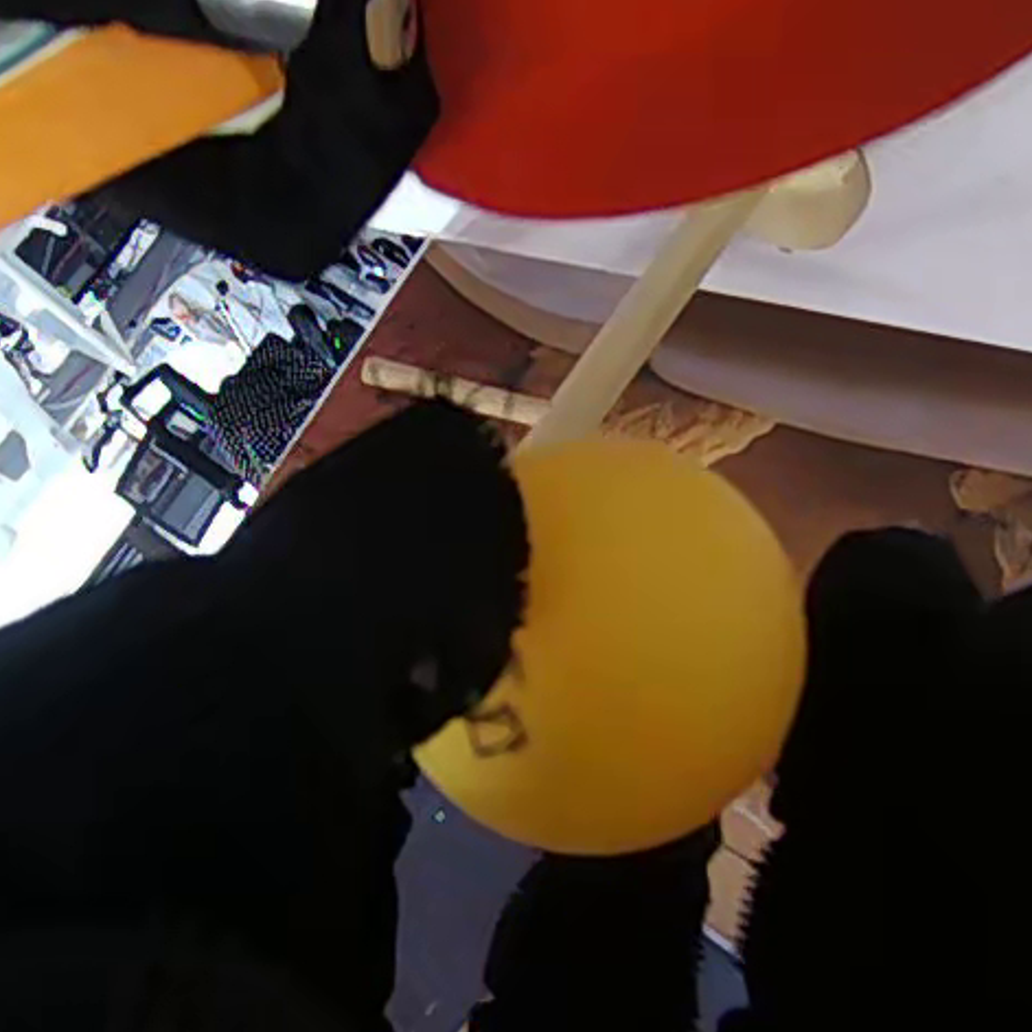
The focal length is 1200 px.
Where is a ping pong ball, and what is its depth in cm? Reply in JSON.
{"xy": [627, 726], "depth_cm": 10.4}
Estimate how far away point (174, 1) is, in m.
0.145
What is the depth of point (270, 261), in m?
0.193
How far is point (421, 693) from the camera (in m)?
0.084
